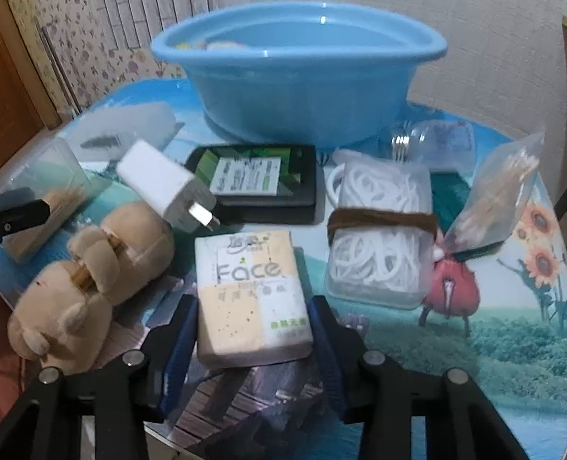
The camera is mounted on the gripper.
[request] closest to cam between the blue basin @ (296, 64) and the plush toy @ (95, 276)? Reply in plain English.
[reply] Between the blue basin @ (296, 64) and the plush toy @ (95, 276), the one more in the foreground is the plush toy.
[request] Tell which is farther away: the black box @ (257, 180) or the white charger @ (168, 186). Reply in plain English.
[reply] From the camera's viewpoint, the farther of the black box @ (257, 180) and the white charger @ (168, 186) is the black box.
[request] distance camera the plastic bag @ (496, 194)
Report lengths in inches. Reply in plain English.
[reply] The plastic bag @ (496, 194) has a depth from the camera of 4.9in.
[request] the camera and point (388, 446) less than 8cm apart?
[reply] Yes
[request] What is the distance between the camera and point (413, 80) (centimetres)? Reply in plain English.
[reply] Point (413, 80) sits 62.7cm from the camera.
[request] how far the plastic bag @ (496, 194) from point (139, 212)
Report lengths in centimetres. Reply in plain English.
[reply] The distance separating the plastic bag @ (496, 194) and point (139, 212) is roughly 18.7cm.
